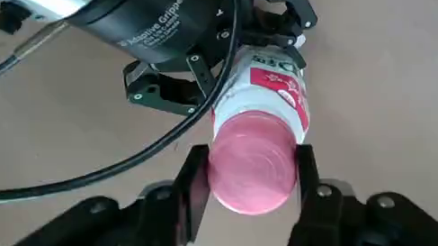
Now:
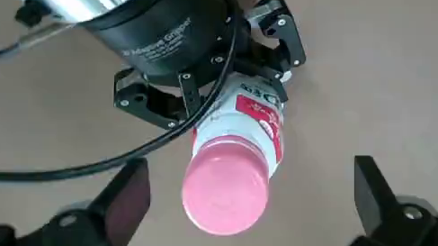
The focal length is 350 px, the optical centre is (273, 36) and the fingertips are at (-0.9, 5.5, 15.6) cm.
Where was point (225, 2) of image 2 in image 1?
out of view
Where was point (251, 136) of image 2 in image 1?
[271, 108]
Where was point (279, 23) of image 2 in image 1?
out of view
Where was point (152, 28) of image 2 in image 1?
[143, 12]
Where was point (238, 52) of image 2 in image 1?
[244, 24]
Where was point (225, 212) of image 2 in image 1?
[254, 190]
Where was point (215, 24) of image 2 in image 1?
out of view
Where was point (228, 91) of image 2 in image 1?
[241, 66]
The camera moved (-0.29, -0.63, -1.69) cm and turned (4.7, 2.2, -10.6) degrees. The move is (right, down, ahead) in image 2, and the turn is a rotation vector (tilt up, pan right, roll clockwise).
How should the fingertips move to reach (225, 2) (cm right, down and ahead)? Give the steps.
Match in image 1: out of view, so can't triangulate
Depth by eye ≈ 22.5 cm
Right of the camera = (x − centre x) × depth / focal length = (225 − 273) × 22.5 / 350 = -3.1 cm
Down from the camera = (y − centre y) × depth / focal length = (2 − 36) × 22.5 / 350 = -2.2 cm
From the fingertips = (right, down, depth) − fingertips = (-3.1, -2.2, 22.5) − (-0.9, 5.5, 15.6) = (-2.2, -7.7, 6.9) cm
Between the fingers? no
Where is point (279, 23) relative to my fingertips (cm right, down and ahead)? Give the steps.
Match in image 1: out of view, so can't triangulate
Depth by eye ≈ 24.3 cm
Right of the camera = (x − centre x) × depth / focal length = (279 − 273) × 24.3 / 350 = 0.4 cm
Down from the camera = (y − centre y) × depth / focal length = (23 − 36) × 24.3 / 350 = -0.9 cm
From the fingertips = (right, down, depth) − fingertips = (0.4, -0.9, 24.3) − (-0.9, 5.5, 15.6) = (1.3, -6.4, 8.7) cm
Between the fingers? no
